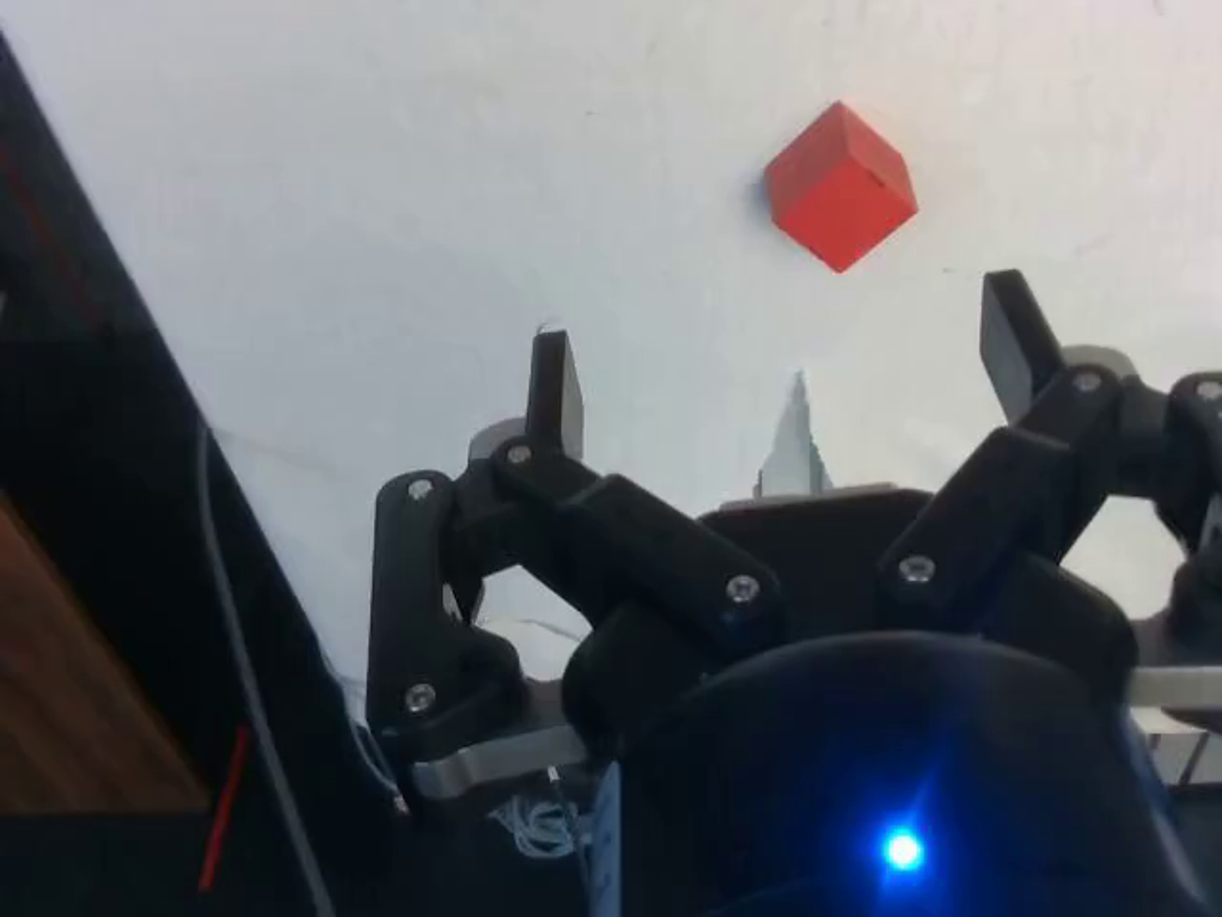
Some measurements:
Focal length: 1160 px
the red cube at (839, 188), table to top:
5.0 cm.
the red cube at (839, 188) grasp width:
6.5 cm.
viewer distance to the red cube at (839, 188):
54.6 cm.
